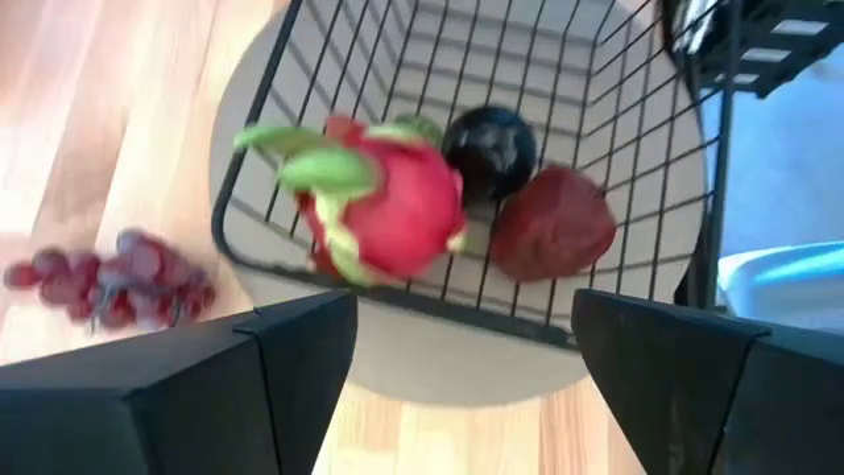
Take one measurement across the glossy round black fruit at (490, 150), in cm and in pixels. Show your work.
True size: about 6.1 cm
Edges: (474, 109), (509, 195)
Size in pixels = sqrt((509 - 474)^2 + (195 - 109)^2) = 93 px
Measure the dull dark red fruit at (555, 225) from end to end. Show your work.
True size: about 7.9 cm
Edges: (507, 274), (596, 186)
Size in pixels = sqrt((596 - 507)^2 + (274 - 186)^2) = 125 px
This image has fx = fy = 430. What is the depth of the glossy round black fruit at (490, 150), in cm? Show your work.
Distance from the camera = focal length * true size / size in pixels = 430 * 6.1 / 93 = 28.2 cm
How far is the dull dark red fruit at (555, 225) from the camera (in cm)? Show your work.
Distance from the camera = focal length * true size / size in pixels = 430 * 7.9 / 125 = 27.2 cm
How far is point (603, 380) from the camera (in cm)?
9.9
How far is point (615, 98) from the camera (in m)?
0.352
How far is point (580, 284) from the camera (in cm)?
31.3
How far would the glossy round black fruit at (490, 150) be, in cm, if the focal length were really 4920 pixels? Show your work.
Distance from the camera = focal length * true size / size in pixels = 4920 * 6.1 / 93 = 322.7 cm
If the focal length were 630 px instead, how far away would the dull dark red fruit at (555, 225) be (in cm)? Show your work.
Distance from the camera = focal length * true size / size in pixels = 630 * 7.9 / 125 = 39.8 cm
